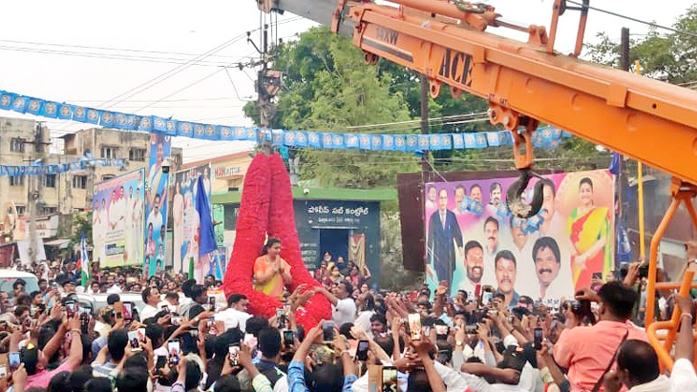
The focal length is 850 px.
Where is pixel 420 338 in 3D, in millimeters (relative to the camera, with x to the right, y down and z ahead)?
(433, 861, 5165)

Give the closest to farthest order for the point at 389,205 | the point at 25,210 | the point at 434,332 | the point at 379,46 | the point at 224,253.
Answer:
the point at 434,332, the point at 379,46, the point at 224,253, the point at 389,205, the point at 25,210

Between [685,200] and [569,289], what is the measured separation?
43.8 feet

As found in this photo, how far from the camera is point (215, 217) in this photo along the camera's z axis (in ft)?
102

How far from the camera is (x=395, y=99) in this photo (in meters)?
38.1

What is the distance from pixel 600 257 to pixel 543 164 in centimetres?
1461

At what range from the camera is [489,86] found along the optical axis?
7.27 metres

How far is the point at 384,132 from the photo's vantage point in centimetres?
3560

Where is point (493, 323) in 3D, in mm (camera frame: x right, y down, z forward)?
(1874, 1667, 11187)

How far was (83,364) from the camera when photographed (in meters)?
7.59

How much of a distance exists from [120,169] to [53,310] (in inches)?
1887

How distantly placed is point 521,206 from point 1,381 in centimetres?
447

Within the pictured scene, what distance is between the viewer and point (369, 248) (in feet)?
95.5

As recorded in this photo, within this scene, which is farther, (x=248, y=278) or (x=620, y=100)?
(x=248, y=278)

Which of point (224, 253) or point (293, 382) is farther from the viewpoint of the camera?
point (224, 253)

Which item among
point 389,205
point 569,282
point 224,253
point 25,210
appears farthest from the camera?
point 25,210

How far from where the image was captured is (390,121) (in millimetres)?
36707

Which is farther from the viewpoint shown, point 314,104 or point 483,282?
point 314,104

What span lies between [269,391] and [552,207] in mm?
14061

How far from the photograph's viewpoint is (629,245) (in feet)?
59.3

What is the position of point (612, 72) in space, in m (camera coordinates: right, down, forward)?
(1.79, -0.83, 5.97)

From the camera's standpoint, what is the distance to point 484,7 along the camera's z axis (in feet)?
26.0

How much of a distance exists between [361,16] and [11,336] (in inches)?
205
